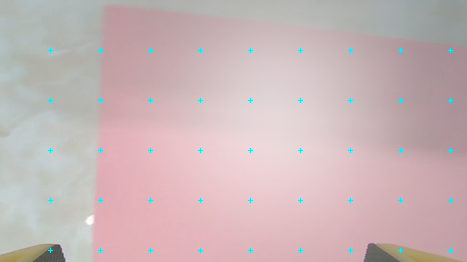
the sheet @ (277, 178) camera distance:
6 in
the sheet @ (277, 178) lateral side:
Right
